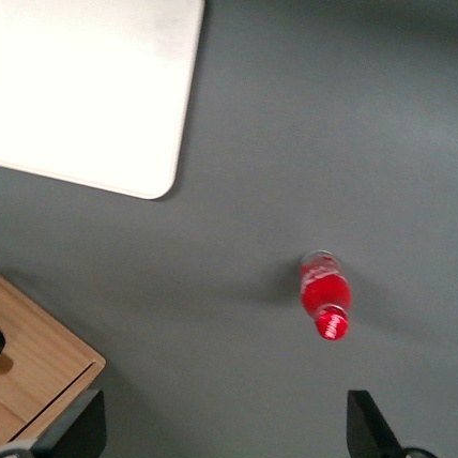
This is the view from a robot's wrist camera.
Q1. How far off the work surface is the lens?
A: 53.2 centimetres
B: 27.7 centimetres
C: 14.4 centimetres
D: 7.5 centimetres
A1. A: 53.2 centimetres

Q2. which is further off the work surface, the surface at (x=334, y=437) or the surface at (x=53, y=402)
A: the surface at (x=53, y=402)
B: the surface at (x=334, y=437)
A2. A: the surface at (x=53, y=402)

